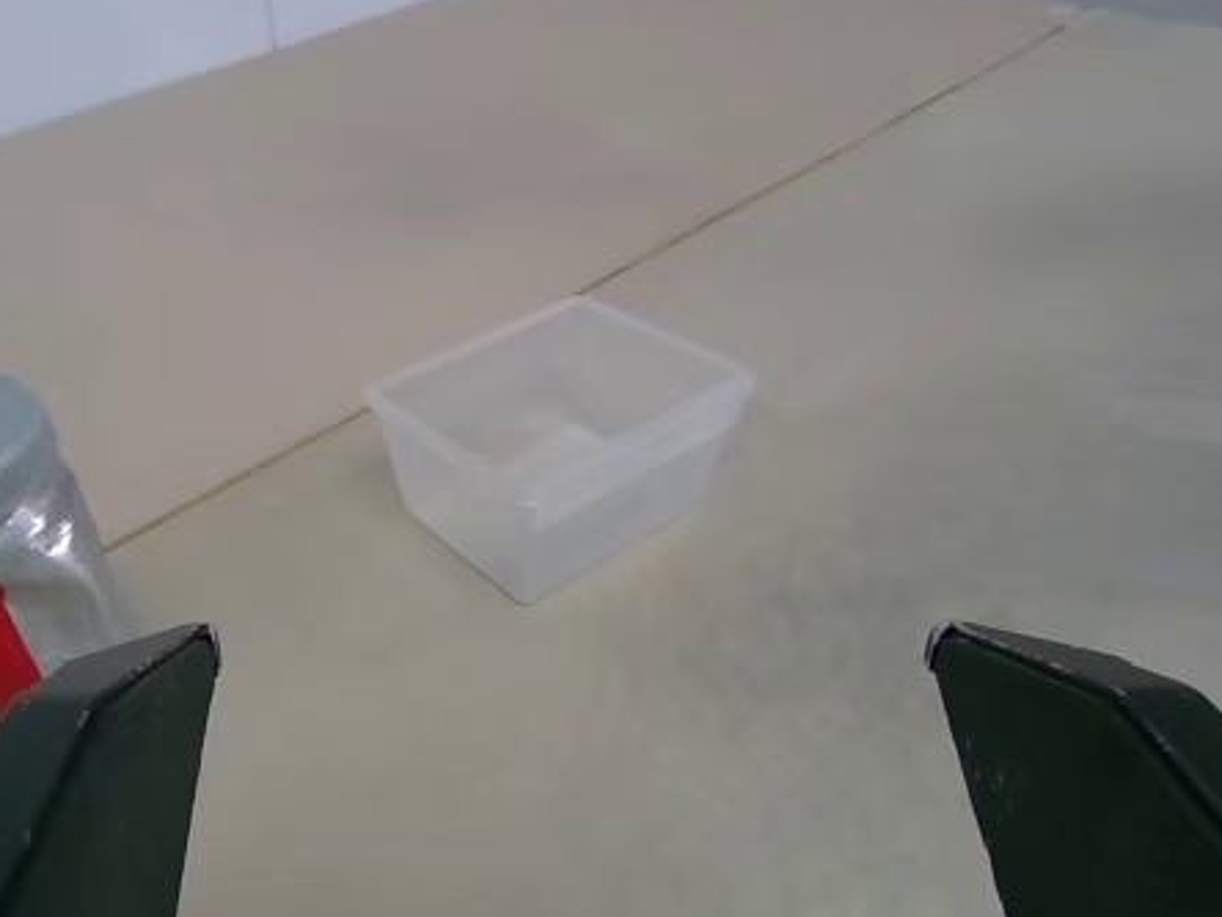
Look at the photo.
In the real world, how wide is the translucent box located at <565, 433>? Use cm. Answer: 10 centimeters
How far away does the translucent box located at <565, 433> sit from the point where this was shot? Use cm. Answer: It's roughly 35 centimeters from the lens.
